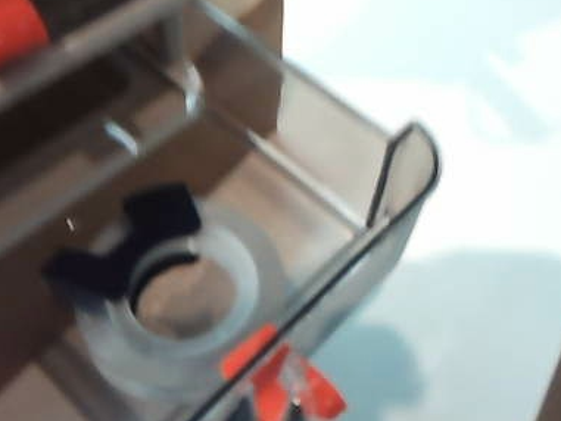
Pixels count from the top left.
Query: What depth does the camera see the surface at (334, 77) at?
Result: The surface at (334, 77) sits about 0.363 metres away.
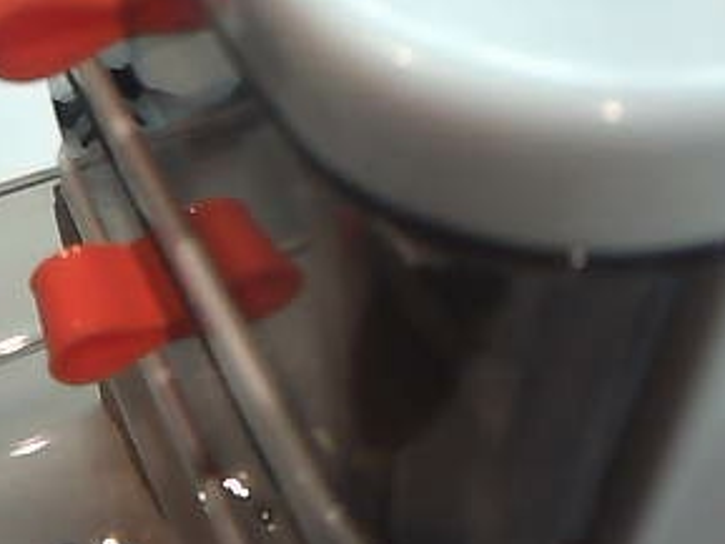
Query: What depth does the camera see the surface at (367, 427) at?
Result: The surface at (367, 427) sits about 0.089 metres away.
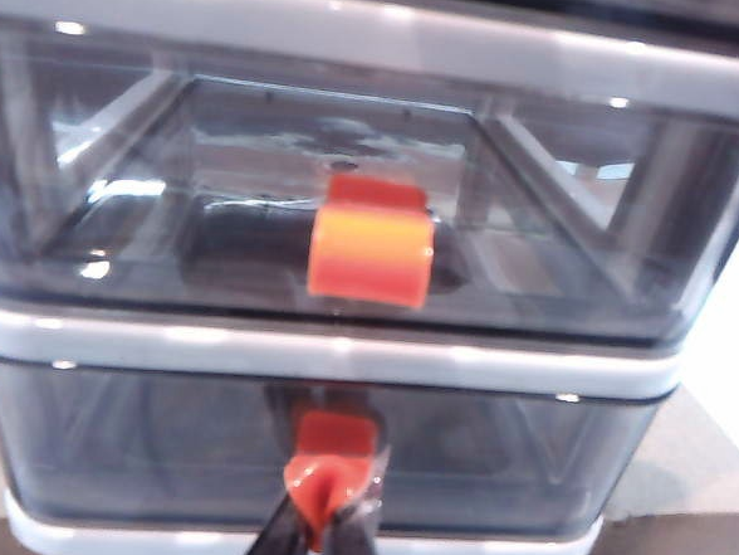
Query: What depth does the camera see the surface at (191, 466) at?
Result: The surface at (191, 466) sits about 0.107 metres away.
